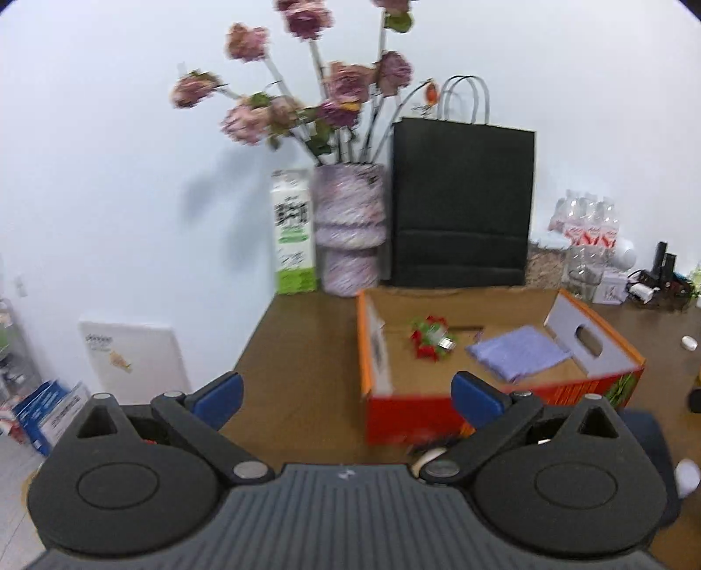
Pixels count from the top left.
(1) In the real world, how wide is the purple vase at column 346, row 193?
Solution: From the image, the width of the purple vase at column 346, row 193 is estimated at 127 mm.
(2) Camera-to-purple vase at column 346, row 193 range?
Solution: The camera sees the purple vase at column 346, row 193 at a depth of 530 mm.
